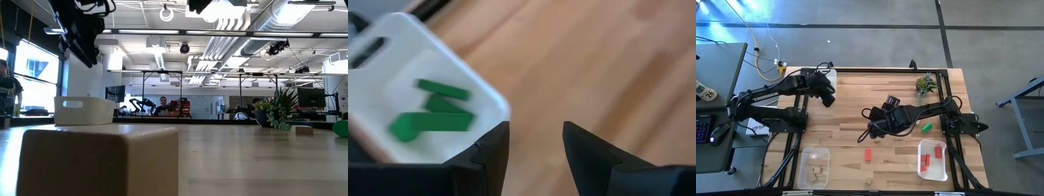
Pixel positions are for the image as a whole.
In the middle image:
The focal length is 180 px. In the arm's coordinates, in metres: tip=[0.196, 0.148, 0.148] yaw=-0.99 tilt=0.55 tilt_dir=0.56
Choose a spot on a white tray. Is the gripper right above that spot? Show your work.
White tray: pixel (380, 64)
Where the gripper would land: (528, 133)
Error right in the image ≈ -0.208 m
Error up in the image ≈ 0.093 m
Image right, in the arm's axes = (cos(yaw), sin(yaw)) = (cos(-0.99), sin(-0.99)) = (0.549, -0.836)
Image up, in the arm's axes = (-sin(yaw), cos(yaw)) = (0.836, 0.549)
Move = error right × image right + error up × image up = -0.208 × (0.549, -0.836) + 0.093 × (0.836, 0.549) = (-0.036, 0.225) m
Goal = tip + move = (0.196, 0.148) + (-0.036, 0.225) = (0.160, 0.373) m
Distance to move = √((-0.036)² + 0.225²) = 0.228 m
Lined up (within 0.02 m)? 0.228 ≥ 0.02, so no
